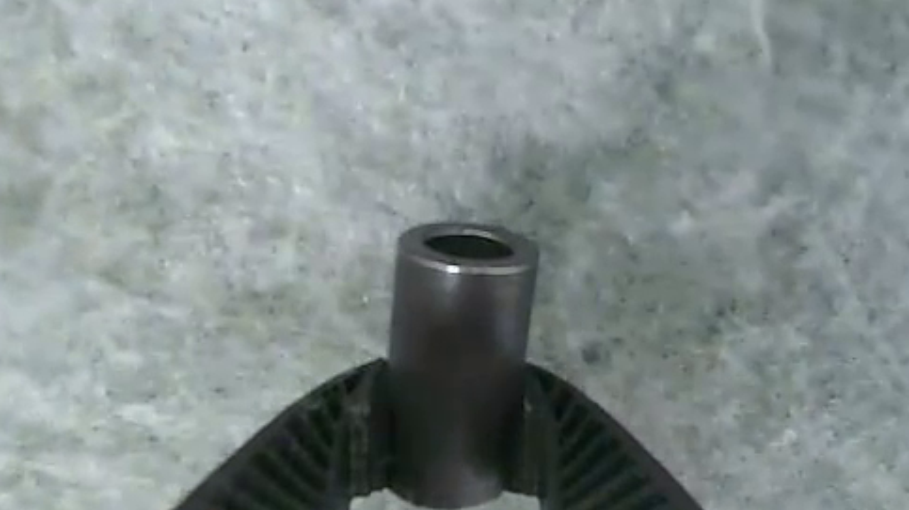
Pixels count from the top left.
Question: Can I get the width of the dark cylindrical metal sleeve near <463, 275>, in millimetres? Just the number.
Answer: 19

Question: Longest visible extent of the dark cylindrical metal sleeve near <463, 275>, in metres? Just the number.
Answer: 0.040

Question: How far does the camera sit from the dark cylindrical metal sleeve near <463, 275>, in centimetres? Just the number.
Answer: 10.9

